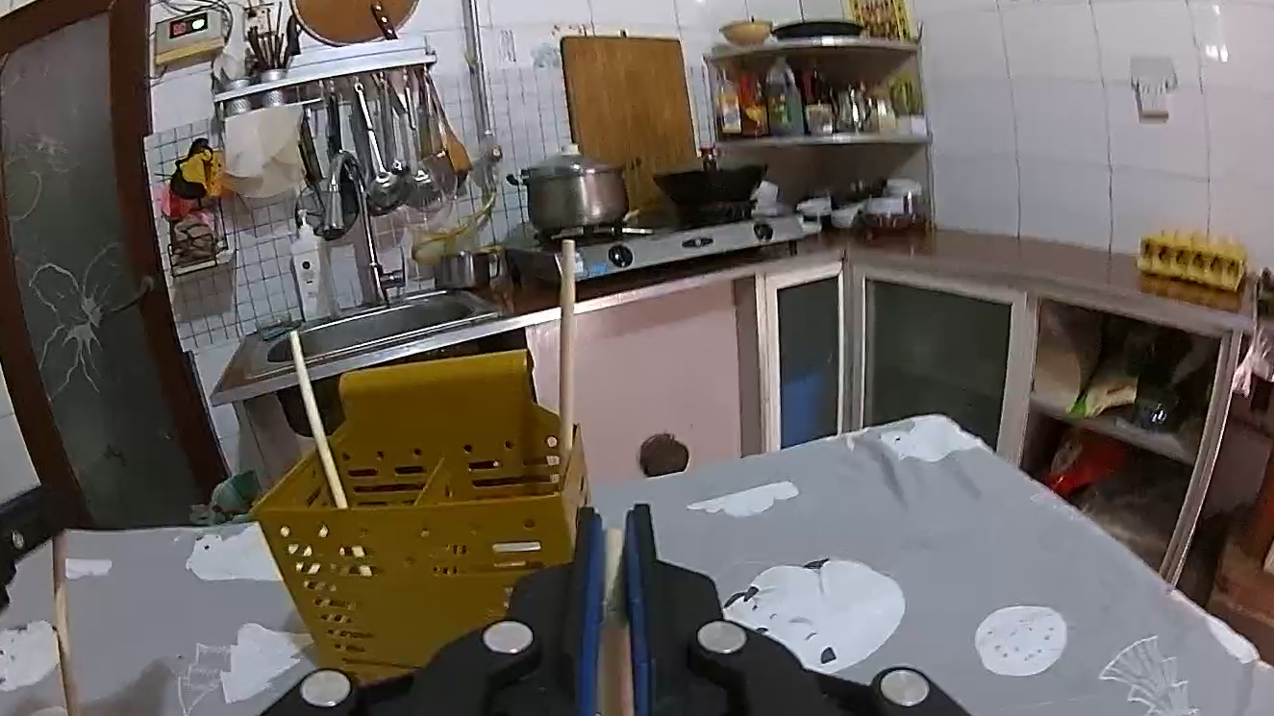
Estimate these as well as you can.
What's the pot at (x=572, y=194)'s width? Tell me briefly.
I'd estimate 0.8ft.
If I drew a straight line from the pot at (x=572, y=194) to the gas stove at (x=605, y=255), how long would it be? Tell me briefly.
approx 0.6ft
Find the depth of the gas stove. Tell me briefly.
Maybe 4.1ft.
